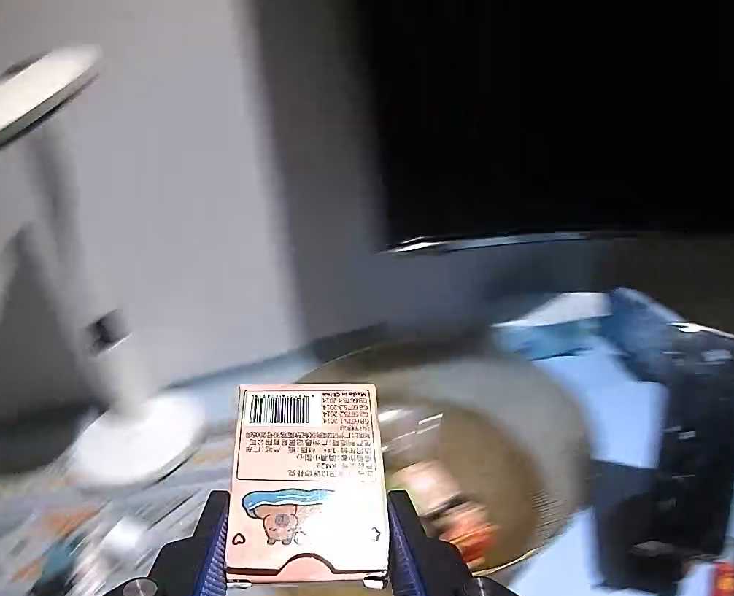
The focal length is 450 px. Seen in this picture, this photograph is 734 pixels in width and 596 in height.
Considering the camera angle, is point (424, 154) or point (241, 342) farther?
point (241, 342)

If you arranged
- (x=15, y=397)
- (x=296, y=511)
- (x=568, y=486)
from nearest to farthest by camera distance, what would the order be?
(x=296, y=511)
(x=568, y=486)
(x=15, y=397)

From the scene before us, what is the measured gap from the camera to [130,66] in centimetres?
38.8

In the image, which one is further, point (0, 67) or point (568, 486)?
point (0, 67)

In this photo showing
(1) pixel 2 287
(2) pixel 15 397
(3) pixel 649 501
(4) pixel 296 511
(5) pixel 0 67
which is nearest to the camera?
(4) pixel 296 511

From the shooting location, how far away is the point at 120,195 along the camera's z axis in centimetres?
43.2

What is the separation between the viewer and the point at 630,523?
28.7 cm

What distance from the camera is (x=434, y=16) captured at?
350 mm

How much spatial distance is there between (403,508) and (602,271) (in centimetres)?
61.7

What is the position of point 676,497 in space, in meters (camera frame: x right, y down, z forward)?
(0.212, 0.115, 0.225)

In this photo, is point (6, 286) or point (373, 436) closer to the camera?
point (373, 436)

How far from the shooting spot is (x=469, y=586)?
73 mm

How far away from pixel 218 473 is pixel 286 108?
1.249ft

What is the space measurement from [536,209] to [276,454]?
403 mm

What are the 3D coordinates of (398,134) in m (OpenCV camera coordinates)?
(0.031, -0.146, 0.383)

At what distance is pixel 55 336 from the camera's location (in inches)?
18.19

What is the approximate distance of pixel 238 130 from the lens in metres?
0.444

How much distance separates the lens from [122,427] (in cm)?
43.8

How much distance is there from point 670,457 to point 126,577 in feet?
1.376

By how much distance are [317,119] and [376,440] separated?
417 mm

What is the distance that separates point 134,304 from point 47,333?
0.427 ft

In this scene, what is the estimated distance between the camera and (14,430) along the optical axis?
0.461m

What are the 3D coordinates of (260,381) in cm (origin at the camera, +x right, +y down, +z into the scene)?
(-12.7, 10.0, 52.4)
